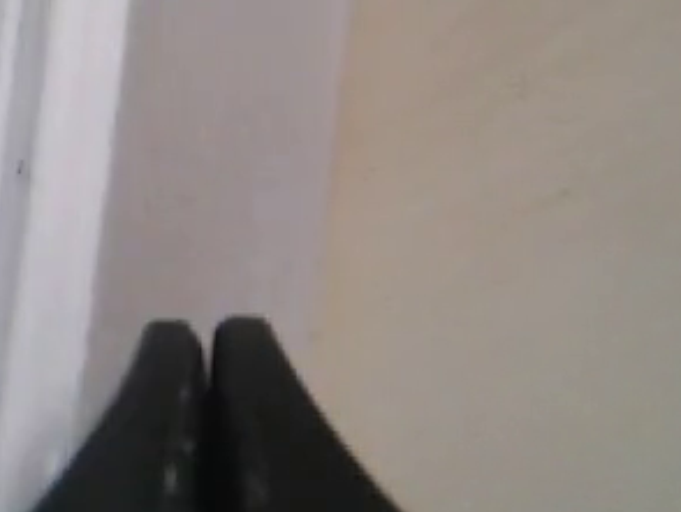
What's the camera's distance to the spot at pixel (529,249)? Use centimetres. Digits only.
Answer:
16.9
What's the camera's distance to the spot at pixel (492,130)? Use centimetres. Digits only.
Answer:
17.2
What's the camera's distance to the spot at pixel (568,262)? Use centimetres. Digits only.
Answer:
16.6
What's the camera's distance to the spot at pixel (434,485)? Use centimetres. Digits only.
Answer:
18.2
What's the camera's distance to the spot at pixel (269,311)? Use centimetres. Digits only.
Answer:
18.4
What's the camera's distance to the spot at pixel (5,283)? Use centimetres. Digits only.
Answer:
14.1
